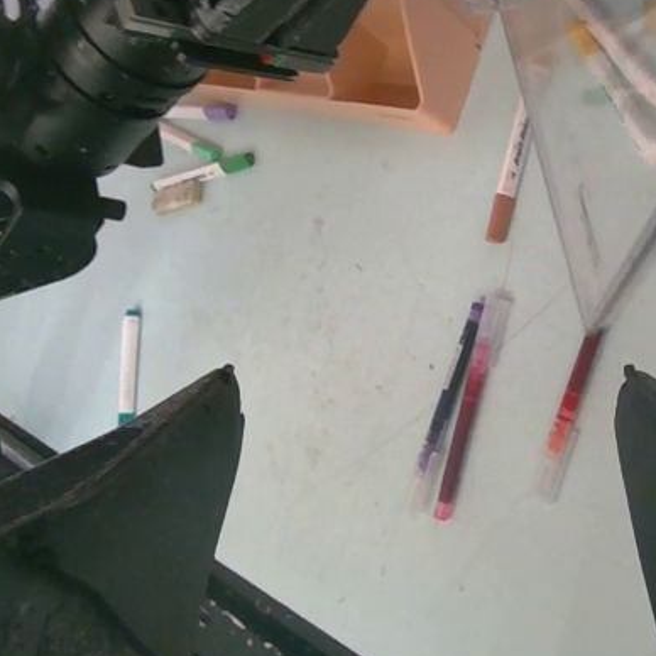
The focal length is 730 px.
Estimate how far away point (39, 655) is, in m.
0.072
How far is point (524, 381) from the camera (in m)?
0.442
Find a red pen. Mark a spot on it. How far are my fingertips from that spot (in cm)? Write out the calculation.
Where the fingertips would meet: pixel (427, 382), depth ≈ 14.9 cm
Red pen: pixel (496, 303), depth ≈ 46.2 cm
Ahead = object depth - fingertip depth = 46.2 - 14.9 = 31.3 cm
Right of the fingertips ≈ 4.0 cm
Down from the fingertips ≈ -1.4 cm
Straight-line distance = √(ahead² + right² + down²) = √(31.3² + 4.0² + (-1.4)²) = 31.6 cm
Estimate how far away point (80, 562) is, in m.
0.079
